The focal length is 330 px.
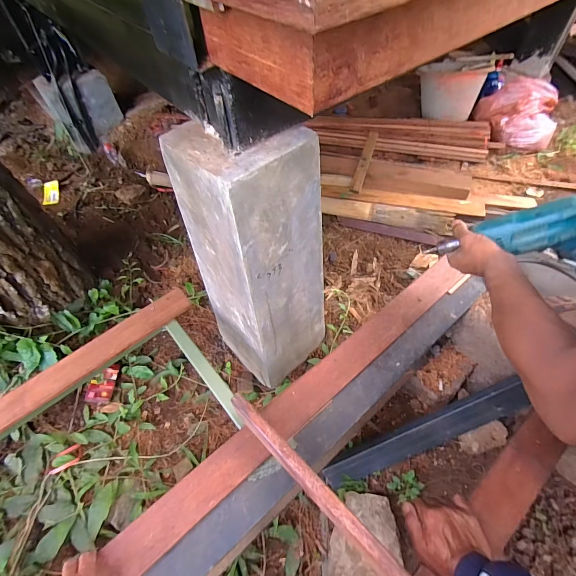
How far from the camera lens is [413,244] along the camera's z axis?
108.3 cm

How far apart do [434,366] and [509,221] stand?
39.0 centimetres

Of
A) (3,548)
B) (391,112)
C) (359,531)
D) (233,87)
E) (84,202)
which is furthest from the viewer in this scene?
(391,112)

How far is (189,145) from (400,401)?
0.76 metres

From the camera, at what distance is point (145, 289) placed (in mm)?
1105

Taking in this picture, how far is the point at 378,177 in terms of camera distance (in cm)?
118.9

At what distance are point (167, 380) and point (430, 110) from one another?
4.741ft

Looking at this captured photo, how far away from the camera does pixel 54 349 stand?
2.772 ft

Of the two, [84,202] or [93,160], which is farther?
[93,160]

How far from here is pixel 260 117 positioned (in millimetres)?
422

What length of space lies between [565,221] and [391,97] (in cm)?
137.1

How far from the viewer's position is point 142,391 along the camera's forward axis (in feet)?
2.92

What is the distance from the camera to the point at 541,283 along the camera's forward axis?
0.79 metres

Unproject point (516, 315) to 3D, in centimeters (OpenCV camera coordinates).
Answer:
(29.2, 3.6, 42.6)

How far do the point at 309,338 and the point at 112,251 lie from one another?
0.80 m

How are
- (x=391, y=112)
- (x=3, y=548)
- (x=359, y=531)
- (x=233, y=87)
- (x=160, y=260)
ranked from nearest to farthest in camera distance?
(x=233, y=87) < (x=359, y=531) < (x=3, y=548) < (x=160, y=260) < (x=391, y=112)

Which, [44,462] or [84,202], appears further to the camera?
[84,202]

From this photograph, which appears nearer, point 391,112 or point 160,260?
point 160,260

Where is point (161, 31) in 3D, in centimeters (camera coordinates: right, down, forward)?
(-13.5, -27.5, 35.6)

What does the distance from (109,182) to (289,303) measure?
121.4cm

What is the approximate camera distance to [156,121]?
172.5 centimetres

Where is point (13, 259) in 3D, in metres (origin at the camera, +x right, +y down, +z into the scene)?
(-0.635, -0.066, 0.770)

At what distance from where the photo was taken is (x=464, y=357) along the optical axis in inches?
31.78
